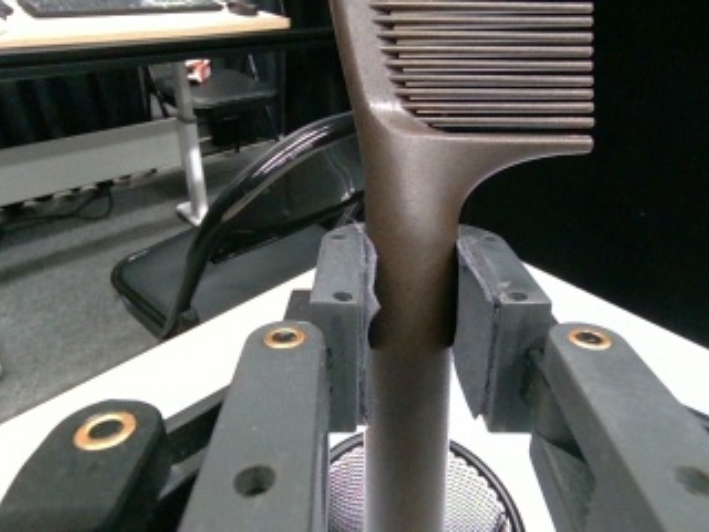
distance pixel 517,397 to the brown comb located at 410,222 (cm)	4
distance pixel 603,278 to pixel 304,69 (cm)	94
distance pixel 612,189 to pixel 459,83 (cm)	112
